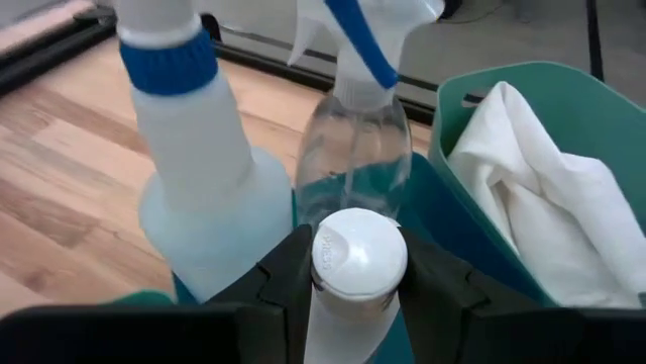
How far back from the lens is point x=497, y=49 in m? 2.31
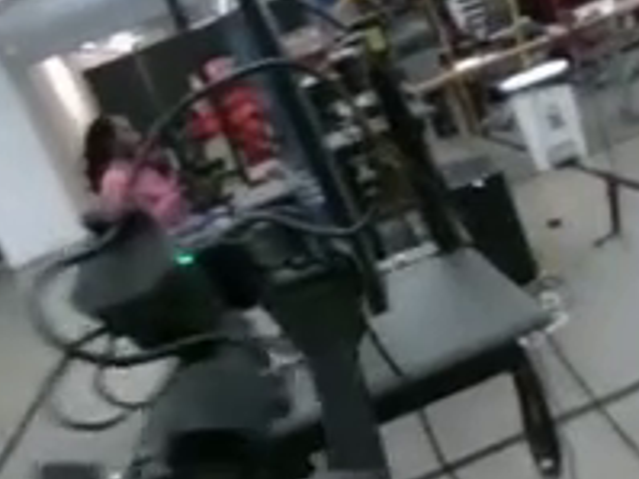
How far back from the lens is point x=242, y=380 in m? 0.62
